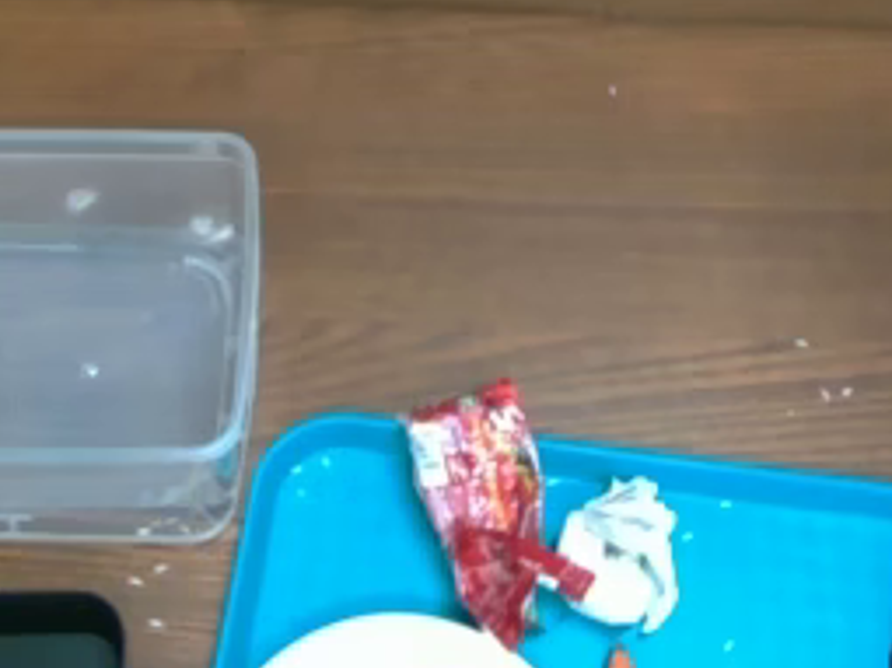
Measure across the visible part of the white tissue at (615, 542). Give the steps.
Actual span ≈ 6.7 cm
Opposite edges: (613, 484), (620, 624)
Apparent span = √((620 − 613)² + (624 − 484)²) = 140 px
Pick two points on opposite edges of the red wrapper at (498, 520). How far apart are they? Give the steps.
Actual span ≈ 10.7 cm
Opposite edges: (452, 401), (531, 603)
Apparent span = √((531 − 452)² + (603 − 401)²) = 217 px
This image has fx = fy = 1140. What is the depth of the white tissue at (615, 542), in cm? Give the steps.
Distance from the camera = focal length × actual span / apparent span = 1140 × 6.7 / 140 = 54.6 cm
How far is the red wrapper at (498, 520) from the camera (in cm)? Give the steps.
Distance from the camera = focal length × actual span / apparent span = 1140 × 10.7 / 217 = 56.2 cm
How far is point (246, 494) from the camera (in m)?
0.603
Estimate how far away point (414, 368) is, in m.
0.652
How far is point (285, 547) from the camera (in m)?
0.586
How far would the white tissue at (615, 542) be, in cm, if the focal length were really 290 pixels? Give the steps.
Distance from the camera = focal length × actual span / apparent span = 290 × 6.7 / 140 = 13.9 cm
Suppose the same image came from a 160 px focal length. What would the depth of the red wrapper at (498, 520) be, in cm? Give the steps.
Distance from the camera = focal length × actual span / apparent span = 160 × 10.7 / 217 = 7.9 cm
